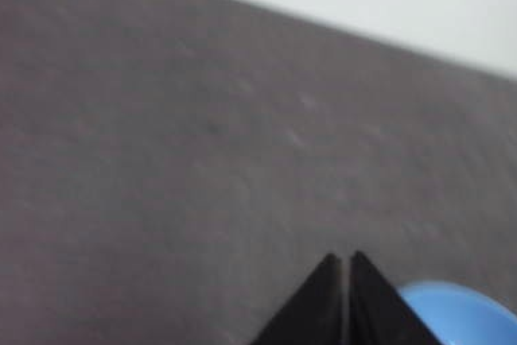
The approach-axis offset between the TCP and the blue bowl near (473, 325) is 234mm.
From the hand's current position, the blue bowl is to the right.
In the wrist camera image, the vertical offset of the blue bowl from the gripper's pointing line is 200mm down.
